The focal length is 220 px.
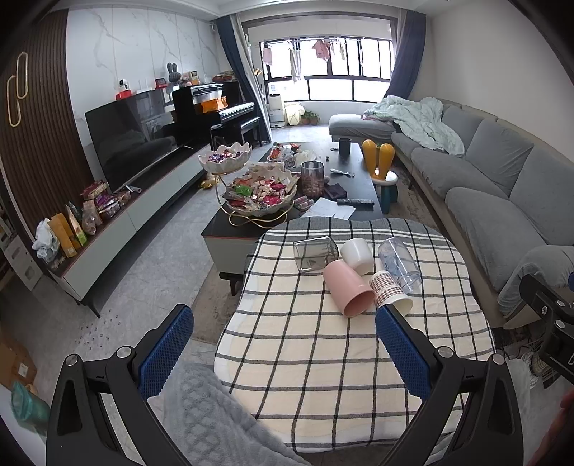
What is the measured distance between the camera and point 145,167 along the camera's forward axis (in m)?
1.64

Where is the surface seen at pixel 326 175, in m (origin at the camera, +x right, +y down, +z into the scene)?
(0.225, -0.366, 1.124)

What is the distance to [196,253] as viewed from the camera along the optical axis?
1.37 metres

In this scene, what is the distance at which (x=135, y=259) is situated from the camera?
1381 millimetres

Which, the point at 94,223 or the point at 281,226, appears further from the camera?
the point at 94,223

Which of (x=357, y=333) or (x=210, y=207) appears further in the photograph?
(x=210, y=207)

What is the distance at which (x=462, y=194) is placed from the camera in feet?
2.95

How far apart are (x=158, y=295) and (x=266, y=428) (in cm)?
111.1

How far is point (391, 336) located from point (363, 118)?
2.94 meters

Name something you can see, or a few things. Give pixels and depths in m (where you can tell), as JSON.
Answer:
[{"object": "patterned paper cup", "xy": [389, 292], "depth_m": 0.374}, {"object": "dark coffee table", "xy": [358, 186], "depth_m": 1.001}, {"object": "clear glass", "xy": [315, 254]}, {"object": "white cup", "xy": [357, 251], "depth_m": 0.466}, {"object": "snack bowl stand", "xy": [258, 193], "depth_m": 0.818}, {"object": "grey blanket", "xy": [201, 423], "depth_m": 0.243}]

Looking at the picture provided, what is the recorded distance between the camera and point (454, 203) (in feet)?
3.08

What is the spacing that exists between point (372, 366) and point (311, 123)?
4887 millimetres

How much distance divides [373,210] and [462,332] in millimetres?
600

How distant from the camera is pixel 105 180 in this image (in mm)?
1242

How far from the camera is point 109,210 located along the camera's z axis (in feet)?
3.57

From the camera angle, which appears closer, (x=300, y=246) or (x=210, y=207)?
(x=300, y=246)

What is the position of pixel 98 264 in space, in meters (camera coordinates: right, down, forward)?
(-1.159, 0.132, 1.011)

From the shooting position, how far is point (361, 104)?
3832mm
